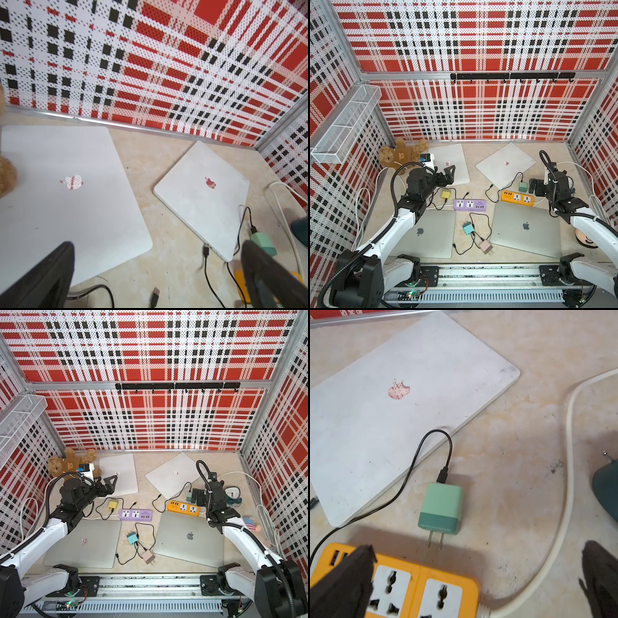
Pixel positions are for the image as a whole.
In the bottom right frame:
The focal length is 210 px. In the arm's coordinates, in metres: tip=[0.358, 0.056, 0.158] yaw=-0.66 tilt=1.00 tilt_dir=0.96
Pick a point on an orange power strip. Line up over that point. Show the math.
Orange power strip: pixel (419, 590)
Going straight down, the gripper lands at: (487, 570)
Offset right in the picture ≈ -0.060 m
Offset up in the picture ≈ -0.015 m
Picture right, in the arm's axes = (cos(yaw), sin(yaw)) = (cos(-0.66), sin(-0.66)) = (0.790, -0.613)
Picture up, in the arm's axes = (-sin(yaw), cos(yaw)) = (0.613, 0.790)
Move = offset right × picture right + offset up × picture up = -0.060 × (0.790, -0.613) + (-0.015) × (0.613, 0.790) = (-0.057, 0.025) m
Goal = tip + move = (0.358, 0.056) + (-0.057, 0.025) = (0.301, 0.081) m
Distance to move = √((-0.057)² + 0.025²) = 0.062 m
Lined up before moving (within 0.02 m)? 0.062 ≥ 0.02, so no
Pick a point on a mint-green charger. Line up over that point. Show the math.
Mint-green charger: pixel (441, 509)
Going straight down, the gripper lands at: (487, 570)
Offset right in the picture ≈ -0.046 m
Offset up in the picture ≈ 0.051 m
Picture right, in the arm's axes = (cos(yaw), sin(yaw)) = (cos(-0.66), sin(-0.66)) = (0.790, -0.613)
Picture up, in the arm's axes = (-sin(yaw), cos(yaw)) = (0.613, 0.790)
Move = offset right × picture right + offset up × picture up = -0.046 × (0.790, -0.613) + 0.051 × (0.613, 0.790) = (-0.005, 0.068) m
Goal = tip + move = (0.358, 0.056) + (-0.005, 0.068) = (0.353, 0.124) m
Distance to move = √((-0.005)² + 0.068²) = 0.068 m
Lined up before moving (within 0.02 m)? 0.068 ≥ 0.02, so no
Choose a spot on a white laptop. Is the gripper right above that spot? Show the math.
White laptop: pixel (366, 424)
Going straight down, the gripper lands at: (487, 570)
Offset right in the picture ≈ -0.164 m
Offset up in the picture ≈ 0.163 m
Picture right, in the arm's axes = (cos(yaw), sin(yaw)) = (cos(-0.66), sin(-0.66)) = (0.790, -0.613)
Picture up, in the arm's axes = (-sin(yaw), cos(yaw)) = (0.613, 0.790)
Move = offset right × picture right + offset up × picture up = -0.164 × (0.790, -0.613) + 0.163 × (0.613, 0.790) = (-0.030, 0.229) m
Goal = tip + move = (0.358, 0.056) + (-0.030, 0.229) = (0.328, 0.285) m
Distance to move = √((-0.030)² + 0.229²) = 0.231 m
Lined up (within 0.02 m)? 0.231 ≥ 0.02, so no
